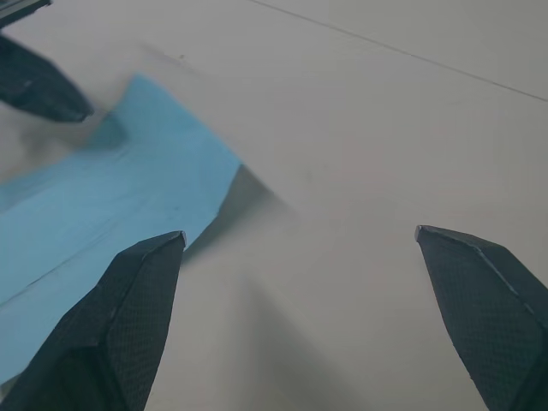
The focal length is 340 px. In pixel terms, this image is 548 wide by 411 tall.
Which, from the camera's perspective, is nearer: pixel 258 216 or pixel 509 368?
pixel 509 368

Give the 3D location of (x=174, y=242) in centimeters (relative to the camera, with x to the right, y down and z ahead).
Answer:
(-2.7, 1.1, 9.1)

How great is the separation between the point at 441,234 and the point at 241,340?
3.09 inches

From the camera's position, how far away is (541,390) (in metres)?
0.057

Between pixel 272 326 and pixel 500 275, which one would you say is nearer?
pixel 500 275

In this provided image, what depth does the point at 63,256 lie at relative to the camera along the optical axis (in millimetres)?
170

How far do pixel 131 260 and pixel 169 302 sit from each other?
0.020 meters

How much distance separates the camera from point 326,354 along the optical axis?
11.3 centimetres

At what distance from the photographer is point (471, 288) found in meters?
0.075

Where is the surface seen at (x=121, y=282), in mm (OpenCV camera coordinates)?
(-30, 16, 65)

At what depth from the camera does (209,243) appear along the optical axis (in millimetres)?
153

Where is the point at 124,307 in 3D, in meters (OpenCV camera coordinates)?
(-0.028, 0.019, 0.062)

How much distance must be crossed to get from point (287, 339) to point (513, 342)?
0.075 metres

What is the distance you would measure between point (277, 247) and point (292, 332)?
37 mm

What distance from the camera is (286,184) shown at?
0.547ft

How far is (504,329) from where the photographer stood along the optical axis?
64 millimetres

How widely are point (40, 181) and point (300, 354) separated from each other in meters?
0.198

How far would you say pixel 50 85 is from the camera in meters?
0.202

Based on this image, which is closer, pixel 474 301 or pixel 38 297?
pixel 474 301

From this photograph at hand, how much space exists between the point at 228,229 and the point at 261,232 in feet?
0.054

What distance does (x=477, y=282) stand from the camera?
0.073 metres
